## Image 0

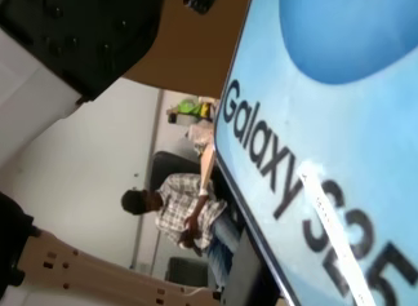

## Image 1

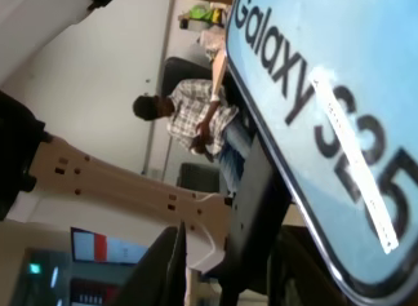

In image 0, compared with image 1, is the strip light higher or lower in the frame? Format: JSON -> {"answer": "lower"}
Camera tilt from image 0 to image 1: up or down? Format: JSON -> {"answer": "down"}
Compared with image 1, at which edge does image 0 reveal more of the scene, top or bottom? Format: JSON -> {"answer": "top"}
